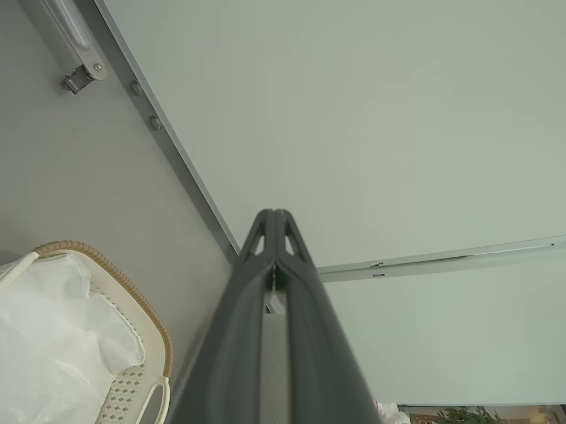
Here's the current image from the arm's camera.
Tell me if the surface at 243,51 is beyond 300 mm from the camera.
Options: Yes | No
Yes
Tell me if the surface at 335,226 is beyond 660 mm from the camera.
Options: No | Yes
Yes
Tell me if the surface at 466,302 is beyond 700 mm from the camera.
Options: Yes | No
Yes
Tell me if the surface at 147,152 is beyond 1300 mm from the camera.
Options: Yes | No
No
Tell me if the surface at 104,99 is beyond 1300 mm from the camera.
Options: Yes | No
No
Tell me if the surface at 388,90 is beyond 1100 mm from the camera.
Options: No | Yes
No
